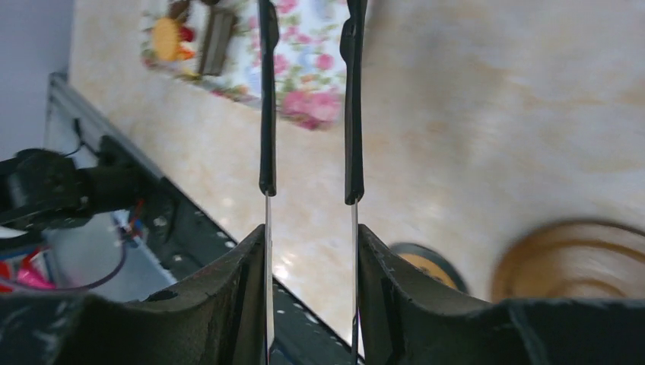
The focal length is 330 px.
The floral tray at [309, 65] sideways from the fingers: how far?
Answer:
7 millimetres to the left.
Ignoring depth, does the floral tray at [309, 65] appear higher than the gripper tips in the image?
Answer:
Yes.
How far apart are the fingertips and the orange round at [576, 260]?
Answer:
166 millimetres.
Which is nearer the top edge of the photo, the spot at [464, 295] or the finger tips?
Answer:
The finger tips.
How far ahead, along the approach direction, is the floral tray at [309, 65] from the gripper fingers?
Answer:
185 millimetres.
